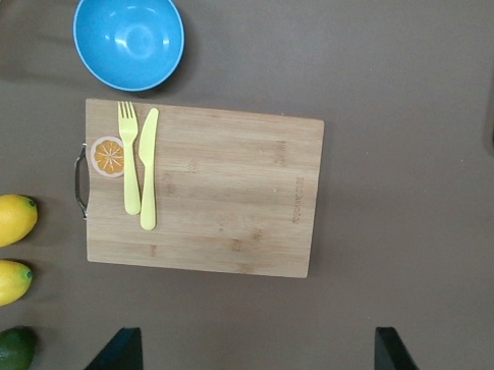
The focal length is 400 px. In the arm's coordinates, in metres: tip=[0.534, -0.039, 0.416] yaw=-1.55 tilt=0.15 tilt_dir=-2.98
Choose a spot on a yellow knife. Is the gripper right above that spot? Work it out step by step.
Yellow knife: at (149, 134)
Where the gripper would land: (270, 163)
Gap right in the picture ~ -0.166 m
Gap up in the picture ~ 0.046 m
Picture right, in the arm's axes = (cos(yaw), sin(yaw)) = (cos(-1.55), sin(-1.55)) = (0.021, -1.000)
Picture up, in the arm's axes = (-sin(yaw), cos(yaw)) = (1.000, 0.021)
Move = gap right * picture right + gap up * picture up = -0.166 * (0.021, -1.000) + 0.046 * (1.000, 0.021) = (0.043, 0.167) m
Goal = tip + move = (0.534, -0.039) + (0.043, 0.167) = (0.577, 0.128) m
Length of the move = sqrt(0.043**2 + 0.167**2) = 0.172 m
Lined up (within 0.02 m)? 0.172 >= 0.02, so no
